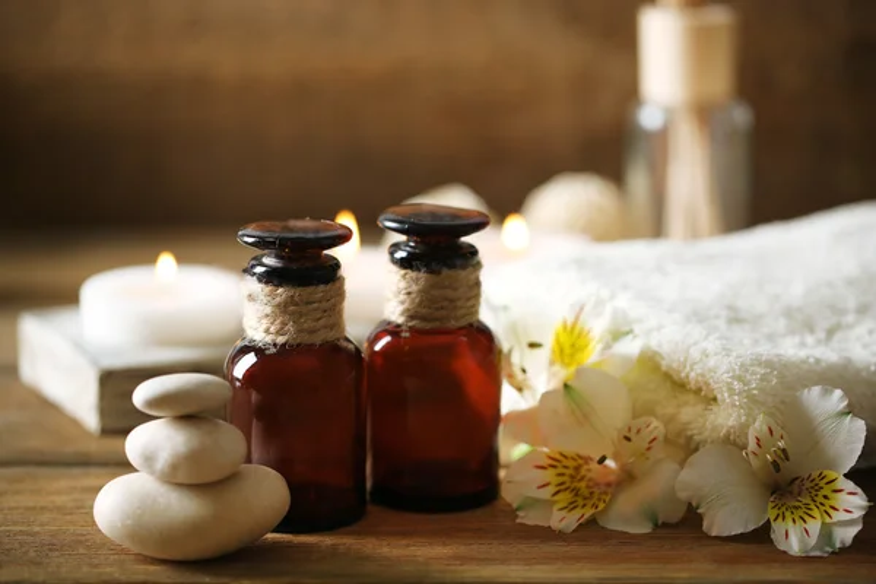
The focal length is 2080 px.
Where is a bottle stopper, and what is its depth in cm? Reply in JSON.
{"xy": [294, 251], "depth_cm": 66.6}
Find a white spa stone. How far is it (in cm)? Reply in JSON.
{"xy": [191, 513], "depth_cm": 64.1}
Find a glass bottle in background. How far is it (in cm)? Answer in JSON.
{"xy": [300, 374], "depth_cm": 67.1}
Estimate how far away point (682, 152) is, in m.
1.014
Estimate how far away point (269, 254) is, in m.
0.670
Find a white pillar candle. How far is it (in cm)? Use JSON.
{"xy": [161, 305], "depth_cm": 81.0}
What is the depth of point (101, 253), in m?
1.089
